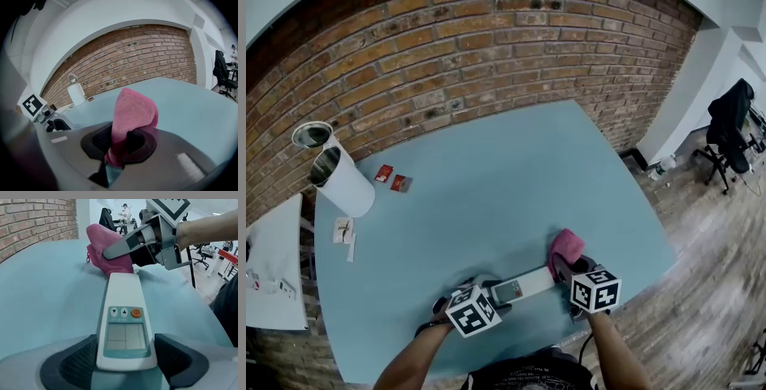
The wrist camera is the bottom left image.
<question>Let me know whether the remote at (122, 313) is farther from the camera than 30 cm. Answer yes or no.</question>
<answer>No</answer>
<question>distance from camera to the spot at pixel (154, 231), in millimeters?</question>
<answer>Approx. 140 mm</answer>
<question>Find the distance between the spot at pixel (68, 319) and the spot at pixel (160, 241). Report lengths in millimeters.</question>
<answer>Approx. 198 mm</answer>
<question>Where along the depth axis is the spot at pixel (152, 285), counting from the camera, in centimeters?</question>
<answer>Approx. 19 cm</answer>
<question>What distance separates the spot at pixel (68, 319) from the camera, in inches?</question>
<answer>Approx. 5 in</answer>
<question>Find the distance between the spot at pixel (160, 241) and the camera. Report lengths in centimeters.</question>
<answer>Approx. 15 cm</answer>
